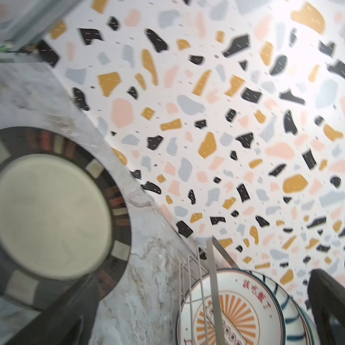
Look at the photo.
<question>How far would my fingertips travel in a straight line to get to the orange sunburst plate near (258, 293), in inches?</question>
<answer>Close to 14.2 inches.</answer>
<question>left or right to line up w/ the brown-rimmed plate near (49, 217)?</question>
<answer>It's left for the brown-rimmed plate near (49, 217).</answer>
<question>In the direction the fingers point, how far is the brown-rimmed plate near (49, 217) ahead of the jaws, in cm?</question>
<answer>Roughly 15.3 centimetres.</answer>
